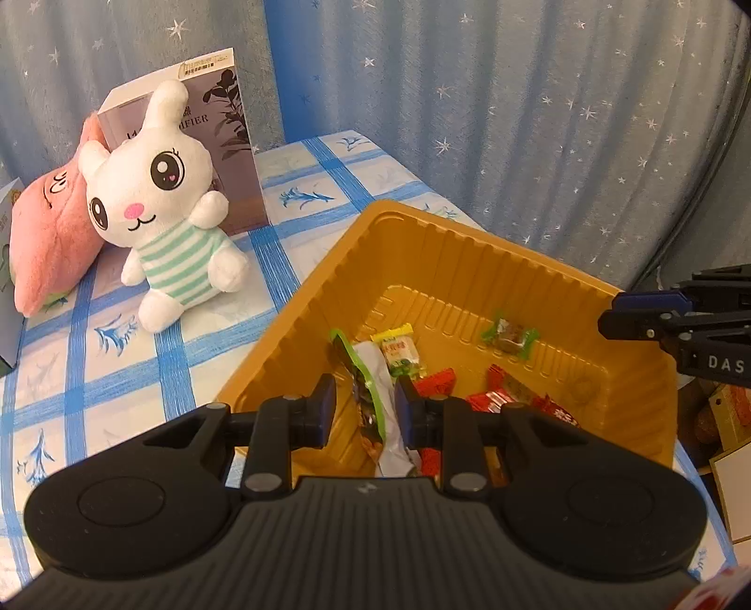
How long would a straight line from the white bunny plush at x=159, y=202 to the yellow-green snack at x=399, y=353 be? Reply in plain English.
Between the white bunny plush and the yellow-green snack, the distance is 21.1 centimeters.
How wide is the green-ended candy, for grasping purposes? Reply in plain English.
The green-ended candy measures 2.5 centimeters across.
Measure how far the long white-and-green packet at x=376, y=398 and the orange plastic tray at x=469, y=263 are from each other. Reply in plain English.
From the long white-and-green packet to the orange plastic tray it is 12.8 centimeters.
